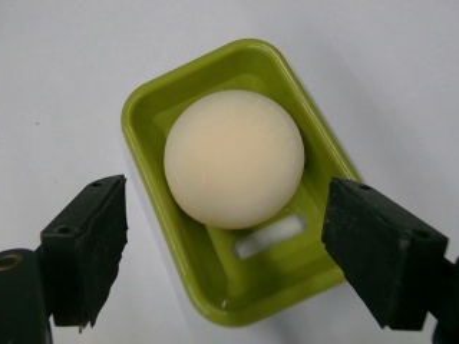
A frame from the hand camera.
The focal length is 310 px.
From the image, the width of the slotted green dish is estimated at 4 in.
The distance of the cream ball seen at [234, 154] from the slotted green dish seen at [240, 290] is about 3 in.
